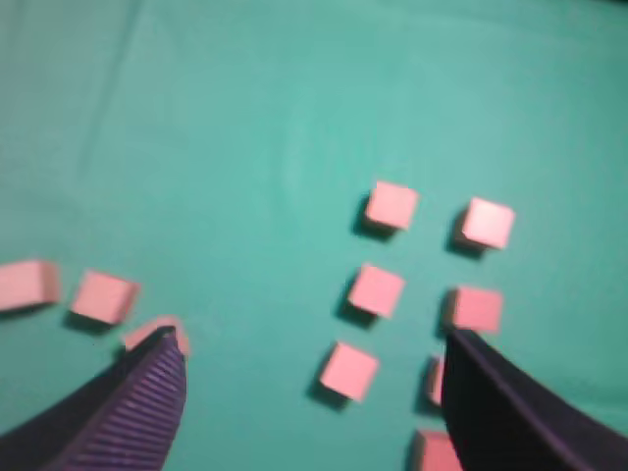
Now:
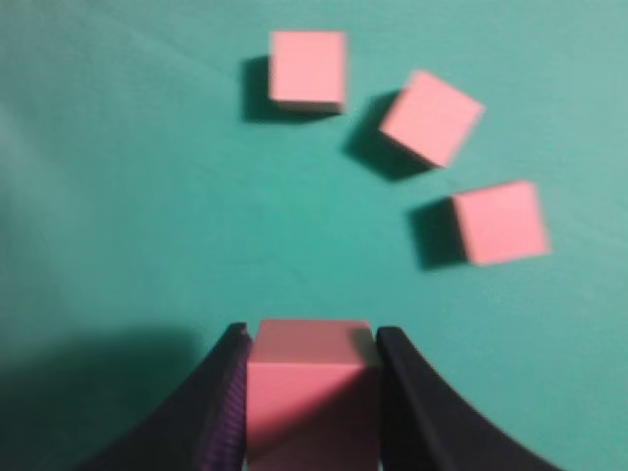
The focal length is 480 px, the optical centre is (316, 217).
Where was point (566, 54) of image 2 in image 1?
[151, 209]
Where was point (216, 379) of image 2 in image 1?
on the gripper
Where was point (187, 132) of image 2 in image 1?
out of view
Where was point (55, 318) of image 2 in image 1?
out of view
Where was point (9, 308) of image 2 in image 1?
out of view
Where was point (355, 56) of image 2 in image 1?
[18, 244]
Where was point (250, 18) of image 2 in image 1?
out of view
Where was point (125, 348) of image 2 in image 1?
out of view
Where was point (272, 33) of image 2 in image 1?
out of view
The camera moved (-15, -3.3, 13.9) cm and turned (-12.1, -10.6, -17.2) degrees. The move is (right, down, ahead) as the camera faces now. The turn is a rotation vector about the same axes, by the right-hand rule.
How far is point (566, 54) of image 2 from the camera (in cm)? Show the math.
Match in image 1: (151, 209)
Lens distortion: small
With the camera's turn undone = (151, 209) rotated by (12.1, 10.6, 17.2) degrees = (265, 74)
Disparity in x = 265 − 566 = -301 px
Pixels from centre = 265 − 316 = -51 px
Depth = (focal length × move right − pixels from centre × move ahead) ÷ disparity = (480 × (-15) − (-51) × 13.9) ÷ (-301) = (-7200 − (-708.9)) ÷ (-301) = -6491.1 ÷ (-301) = 21.6 cm
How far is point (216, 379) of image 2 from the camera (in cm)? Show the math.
Match in image 1: it moves with the camera, so can't triangulate
Depth ≈ 8.9 cm
